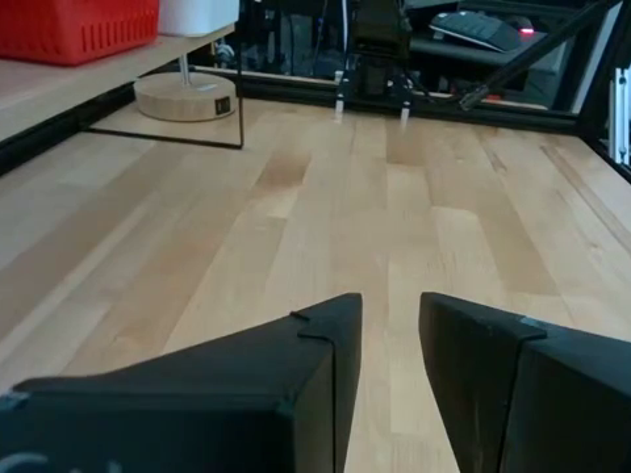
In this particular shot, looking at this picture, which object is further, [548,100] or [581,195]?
[548,100]

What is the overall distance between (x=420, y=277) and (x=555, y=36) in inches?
16.93

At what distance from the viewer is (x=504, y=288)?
364 mm

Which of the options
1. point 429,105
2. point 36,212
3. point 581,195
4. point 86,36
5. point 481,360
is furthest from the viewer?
point 429,105

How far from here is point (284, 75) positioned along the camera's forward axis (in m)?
0.84

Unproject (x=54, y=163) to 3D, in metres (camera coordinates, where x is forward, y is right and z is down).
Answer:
(0.506, -0.293, -0.082)

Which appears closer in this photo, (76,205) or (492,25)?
(76,205)

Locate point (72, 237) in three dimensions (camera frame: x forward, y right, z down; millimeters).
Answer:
(380, -205, 1)

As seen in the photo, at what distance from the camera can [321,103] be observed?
2.635 feet

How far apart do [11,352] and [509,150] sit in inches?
27.13

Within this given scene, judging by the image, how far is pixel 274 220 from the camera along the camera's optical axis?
0.44 m

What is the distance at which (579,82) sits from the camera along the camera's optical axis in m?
0.70

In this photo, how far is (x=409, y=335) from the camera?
0.30 m

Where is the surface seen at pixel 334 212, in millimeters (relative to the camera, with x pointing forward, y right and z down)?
(467, 22, -26)

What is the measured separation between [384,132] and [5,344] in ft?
1.84

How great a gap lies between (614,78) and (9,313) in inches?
29.34

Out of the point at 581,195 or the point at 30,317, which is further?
the point at 581,195

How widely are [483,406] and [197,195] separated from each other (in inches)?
17.33

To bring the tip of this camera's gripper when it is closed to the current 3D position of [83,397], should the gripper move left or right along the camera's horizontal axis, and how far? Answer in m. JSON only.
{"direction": "left", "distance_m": 0.040}

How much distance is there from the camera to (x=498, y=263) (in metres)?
0.40

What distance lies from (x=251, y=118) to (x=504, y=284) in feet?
1.70

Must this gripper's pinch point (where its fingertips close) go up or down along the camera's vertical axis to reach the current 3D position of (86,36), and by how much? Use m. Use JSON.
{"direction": "up", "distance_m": 0.138}

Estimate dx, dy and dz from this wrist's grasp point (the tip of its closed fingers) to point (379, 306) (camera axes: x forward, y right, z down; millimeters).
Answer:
(220, 30, 34)

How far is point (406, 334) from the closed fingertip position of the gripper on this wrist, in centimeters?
20.7

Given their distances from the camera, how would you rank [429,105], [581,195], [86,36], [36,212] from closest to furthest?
[86,36] < [36,212] < [581,195] < [429,105]

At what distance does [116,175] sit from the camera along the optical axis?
495mm

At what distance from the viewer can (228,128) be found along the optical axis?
0.68 m
